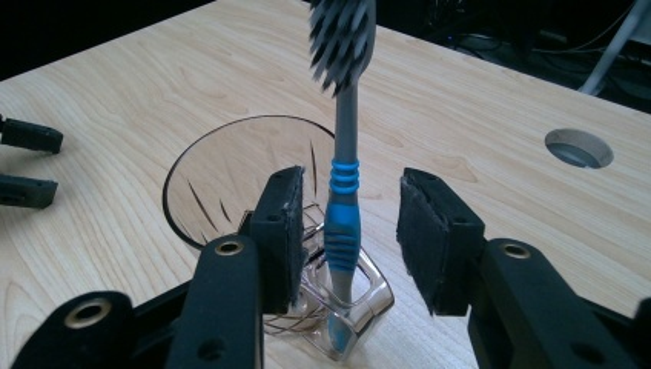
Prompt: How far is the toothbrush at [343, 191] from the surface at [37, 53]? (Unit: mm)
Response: Just about 858 mm.

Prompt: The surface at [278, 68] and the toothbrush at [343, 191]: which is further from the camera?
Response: The surface at [278, 68], by depth.

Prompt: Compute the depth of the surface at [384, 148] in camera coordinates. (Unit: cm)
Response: That's 29.1 cm.

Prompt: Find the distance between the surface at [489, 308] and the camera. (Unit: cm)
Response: 6.8 cm.

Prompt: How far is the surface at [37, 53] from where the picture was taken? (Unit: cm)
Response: Roughly 66.1 cm from the viewpoint.

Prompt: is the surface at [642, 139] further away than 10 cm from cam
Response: Yes.

